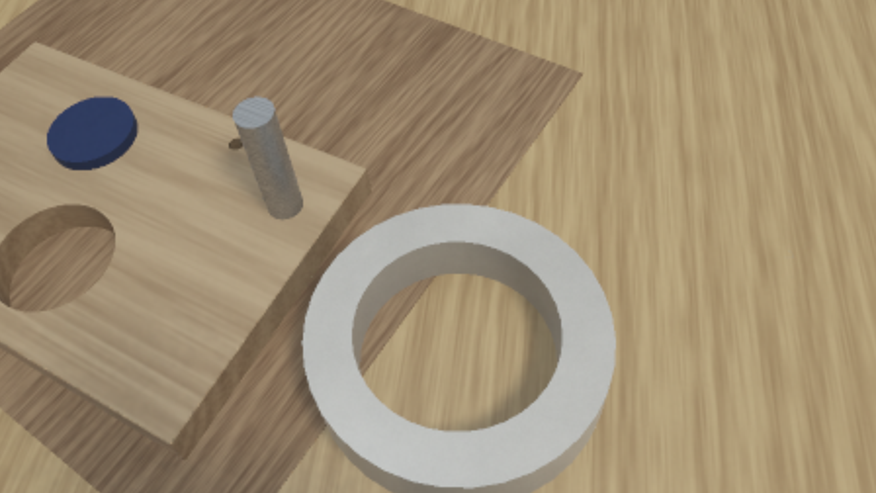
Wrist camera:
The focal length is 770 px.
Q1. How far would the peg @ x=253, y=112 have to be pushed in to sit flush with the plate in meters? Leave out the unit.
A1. 0.06

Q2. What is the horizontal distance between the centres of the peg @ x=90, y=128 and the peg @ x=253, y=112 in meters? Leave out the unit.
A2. 0.11

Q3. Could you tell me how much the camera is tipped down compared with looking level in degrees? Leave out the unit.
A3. 57

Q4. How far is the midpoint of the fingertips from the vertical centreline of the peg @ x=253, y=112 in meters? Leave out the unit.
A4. 0.18

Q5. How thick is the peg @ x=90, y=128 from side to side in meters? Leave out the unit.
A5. 0.04

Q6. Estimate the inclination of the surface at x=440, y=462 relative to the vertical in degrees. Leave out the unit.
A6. 90

